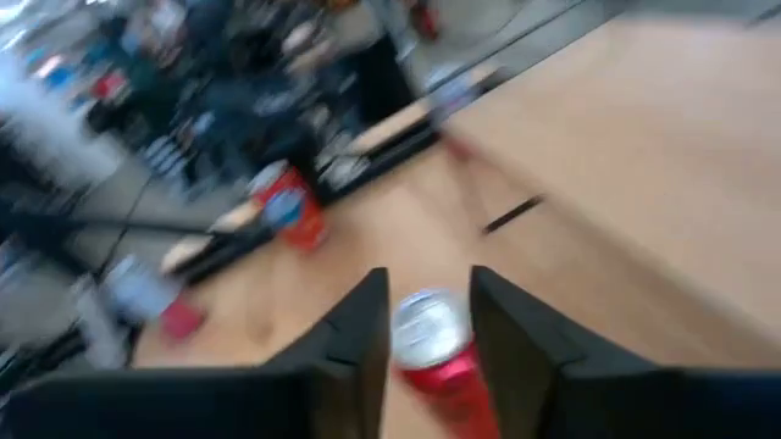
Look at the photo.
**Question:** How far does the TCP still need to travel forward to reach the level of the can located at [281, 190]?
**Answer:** Looks like 15.7in.

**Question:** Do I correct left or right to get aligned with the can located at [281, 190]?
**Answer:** I'm going with left.

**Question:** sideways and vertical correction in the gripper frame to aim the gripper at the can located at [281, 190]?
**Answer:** It's 6.0in to the left and 3.5in down.

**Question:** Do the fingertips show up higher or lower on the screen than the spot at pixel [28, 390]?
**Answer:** In the frame, the fingertips appear higher than the spot at pixel [28, 390].

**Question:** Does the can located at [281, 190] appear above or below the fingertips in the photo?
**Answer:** In the photo, the can located at [281, 190] is above the fingertips.

